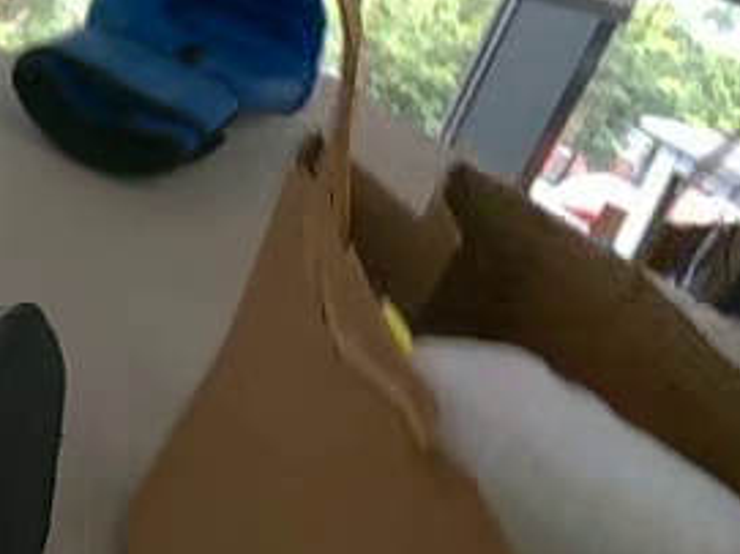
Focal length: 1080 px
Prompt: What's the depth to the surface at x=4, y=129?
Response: ~59.9 cm

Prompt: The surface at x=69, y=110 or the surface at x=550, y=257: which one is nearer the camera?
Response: The surface at x=550, y=257

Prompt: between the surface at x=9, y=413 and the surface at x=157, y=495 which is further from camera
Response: The surface at x=157, y=495

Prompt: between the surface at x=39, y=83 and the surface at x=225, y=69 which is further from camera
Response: The surface at x=225, y=69

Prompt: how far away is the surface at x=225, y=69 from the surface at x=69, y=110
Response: ~15.0 cm

